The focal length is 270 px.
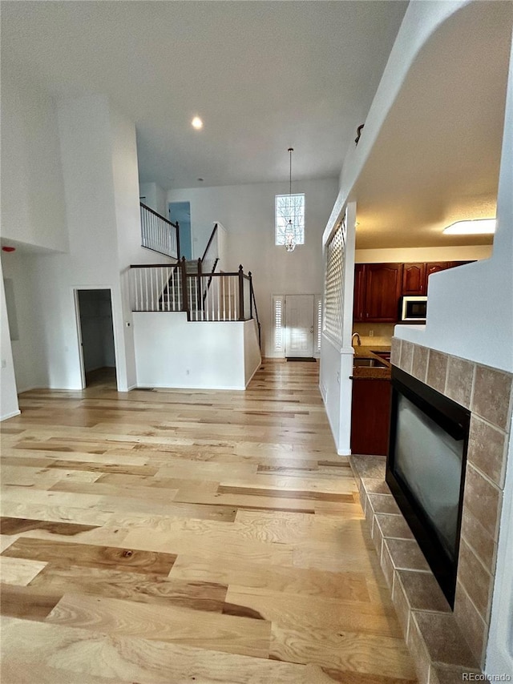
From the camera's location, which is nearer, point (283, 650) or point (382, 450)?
point (283, 650)

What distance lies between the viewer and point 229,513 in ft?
6.63

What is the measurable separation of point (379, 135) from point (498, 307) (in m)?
1.25

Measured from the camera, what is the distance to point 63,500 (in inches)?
86.5

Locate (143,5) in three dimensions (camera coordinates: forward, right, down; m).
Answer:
(3.16, -1.33, -3.97)

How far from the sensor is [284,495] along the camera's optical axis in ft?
7.27

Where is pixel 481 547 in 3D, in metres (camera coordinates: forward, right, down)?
(0.96, 0.81, 0.74)

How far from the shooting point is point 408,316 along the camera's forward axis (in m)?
4.52

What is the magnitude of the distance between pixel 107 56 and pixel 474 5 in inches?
203

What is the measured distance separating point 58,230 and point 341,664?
6433 mm

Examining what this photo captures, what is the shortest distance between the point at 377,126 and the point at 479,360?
144 centimetres

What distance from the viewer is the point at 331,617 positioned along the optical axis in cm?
133

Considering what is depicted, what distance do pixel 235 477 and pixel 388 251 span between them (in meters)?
4.33

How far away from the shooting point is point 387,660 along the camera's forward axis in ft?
3.82

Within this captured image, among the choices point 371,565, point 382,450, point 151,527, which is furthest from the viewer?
point 382,450

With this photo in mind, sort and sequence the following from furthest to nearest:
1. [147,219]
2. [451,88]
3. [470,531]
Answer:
[147,219]
[451,88]
[470,531]

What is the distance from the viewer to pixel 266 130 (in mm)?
5426

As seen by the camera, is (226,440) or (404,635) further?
(226,440)

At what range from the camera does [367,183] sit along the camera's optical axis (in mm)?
2154

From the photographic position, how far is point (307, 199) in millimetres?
7895

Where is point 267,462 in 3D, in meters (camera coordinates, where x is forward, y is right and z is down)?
(2.70, 0.11, 1.21)

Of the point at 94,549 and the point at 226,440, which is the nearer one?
the point at 94,549

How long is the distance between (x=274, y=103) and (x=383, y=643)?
6.57 meters
